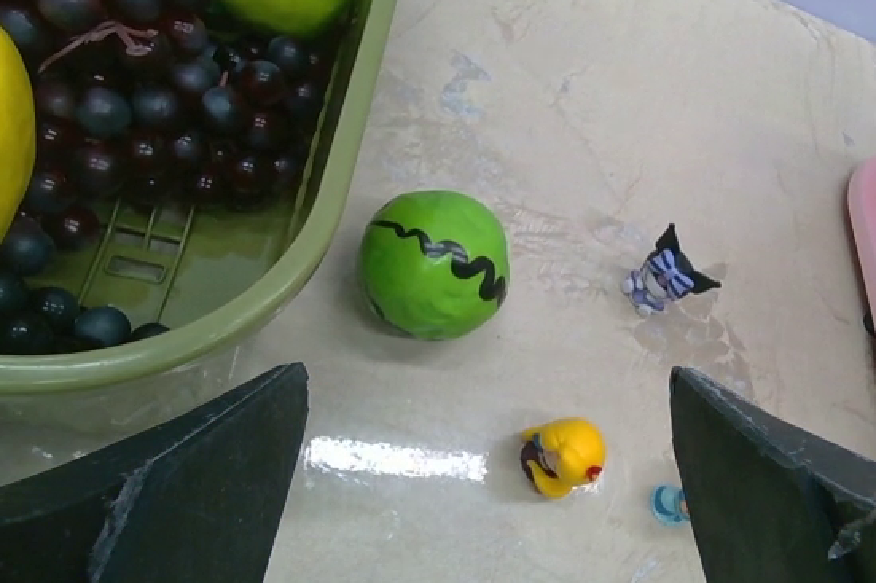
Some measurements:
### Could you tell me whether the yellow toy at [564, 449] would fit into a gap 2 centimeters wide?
no

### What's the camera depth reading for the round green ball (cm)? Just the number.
29.9

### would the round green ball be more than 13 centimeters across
no

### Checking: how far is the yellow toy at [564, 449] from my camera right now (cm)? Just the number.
31.5

